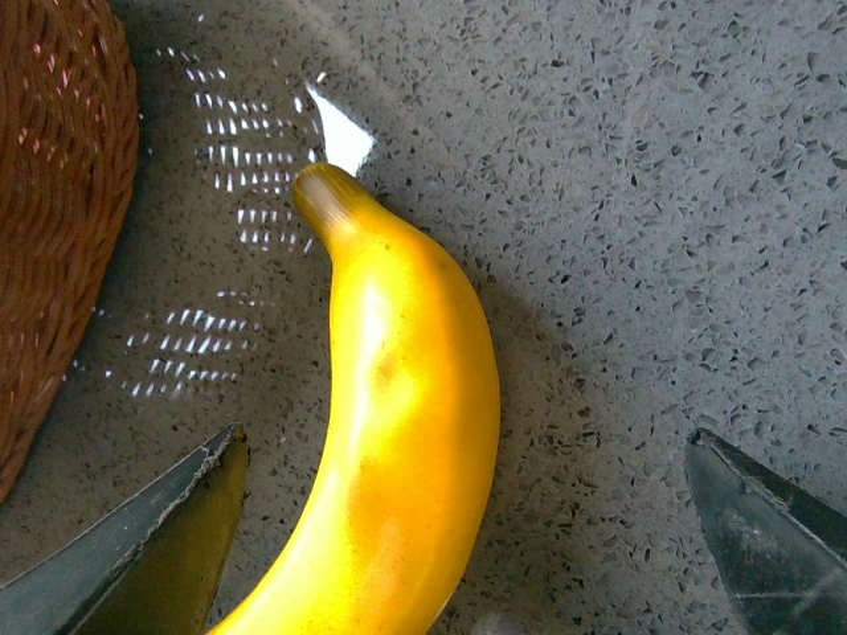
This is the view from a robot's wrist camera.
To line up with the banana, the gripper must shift left.
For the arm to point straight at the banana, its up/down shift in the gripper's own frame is 2.3 centimeters down.
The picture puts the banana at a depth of 10.5 centimeters.
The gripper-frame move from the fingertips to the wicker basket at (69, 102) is 11.1 centimeters to the left, 5.0 centimeters up and 8.6 centimeters forward.
